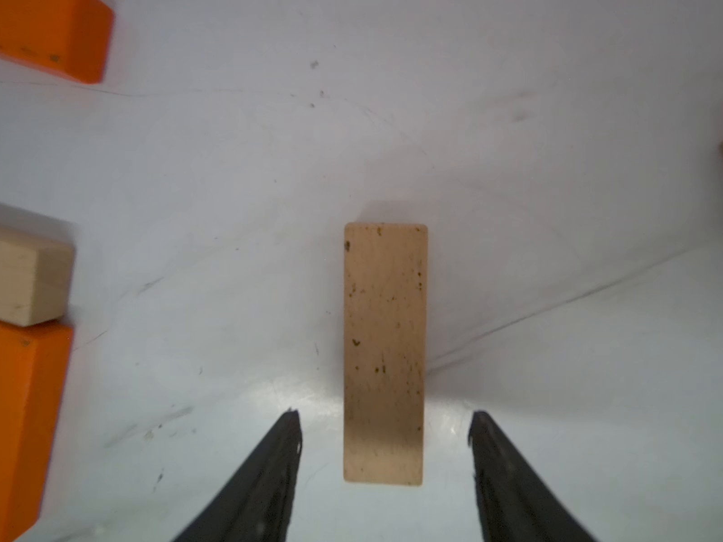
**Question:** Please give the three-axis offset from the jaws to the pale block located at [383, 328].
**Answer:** Head 0.0 inches to the left, 1.0 inches up and 0.7 inches forward.

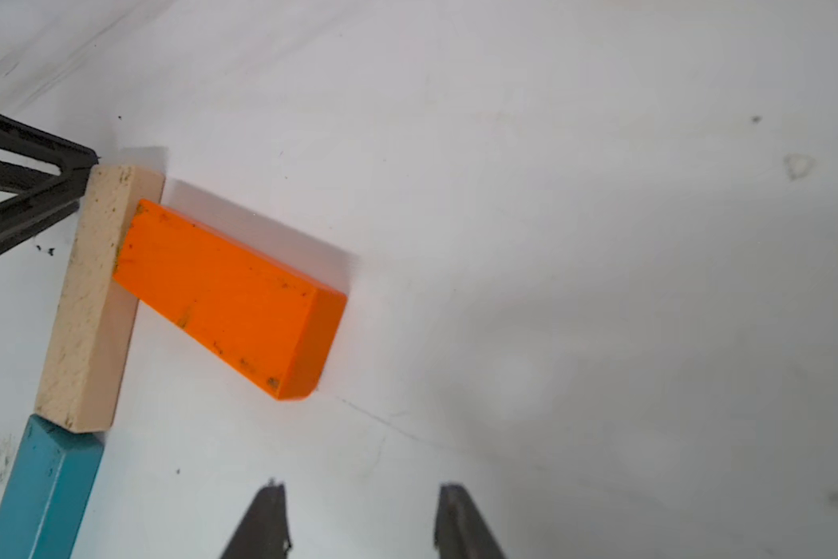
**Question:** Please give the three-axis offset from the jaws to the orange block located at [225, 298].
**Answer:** Head 1.4 inches to the left, 0.1 inches up and 2.3 inches forward.

